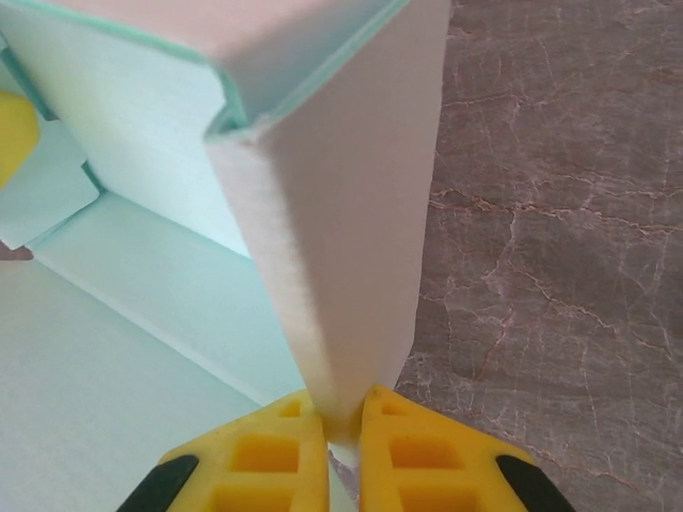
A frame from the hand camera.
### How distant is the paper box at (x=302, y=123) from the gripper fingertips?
The fingertips are 6.8 cm from the paper box at (x=302, y=123).

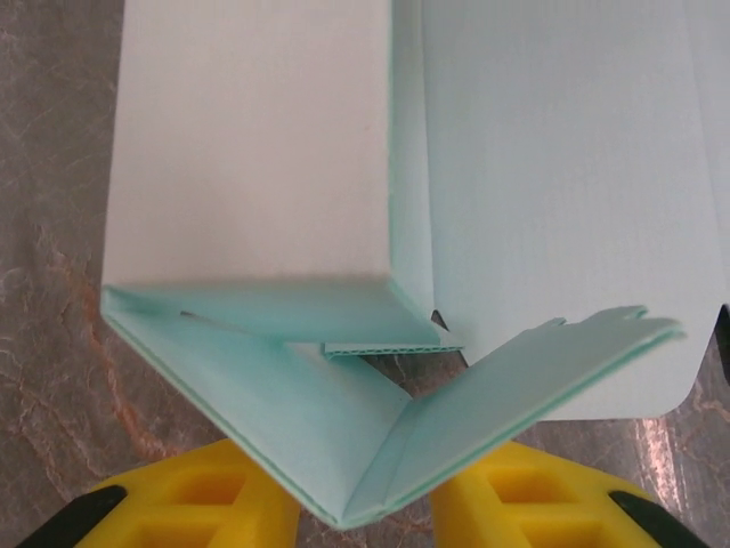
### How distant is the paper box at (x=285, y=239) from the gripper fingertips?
The fingertips are 5.3 cm from the paper box at (x=285, y=239).

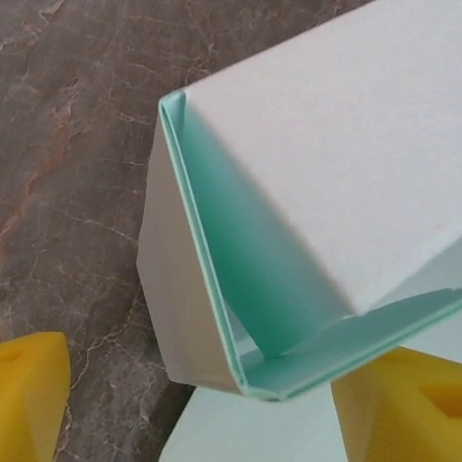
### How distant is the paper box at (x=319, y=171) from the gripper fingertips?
The fingertips are 4.4 cm from the paper box at (x=319, y=171).

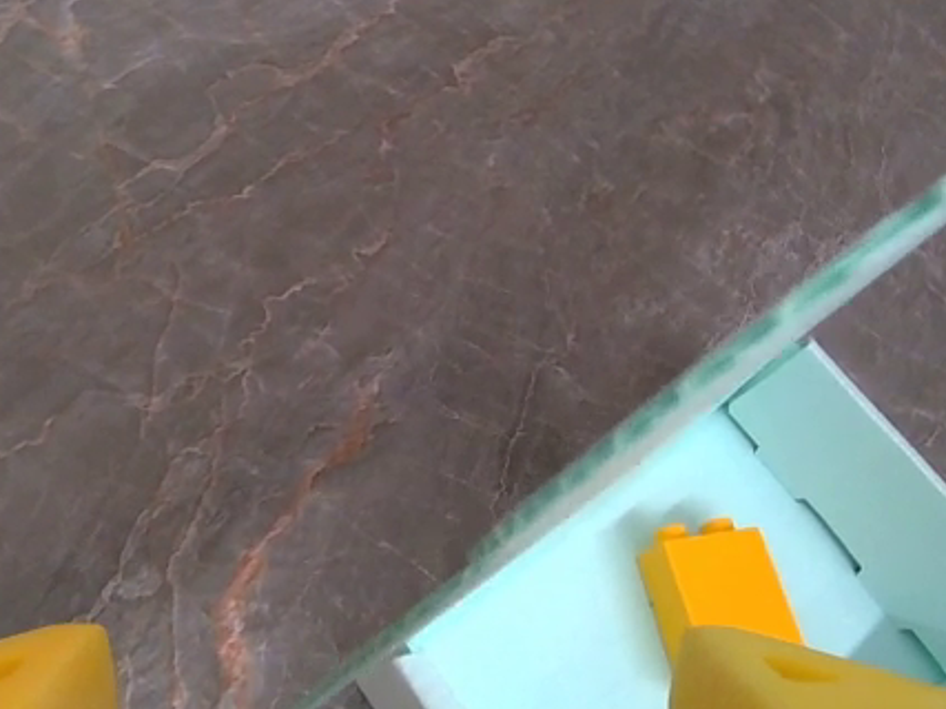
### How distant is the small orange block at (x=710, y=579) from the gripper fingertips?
The fingertips are 16.3 cm from the small orange block at (x=710, y=579).

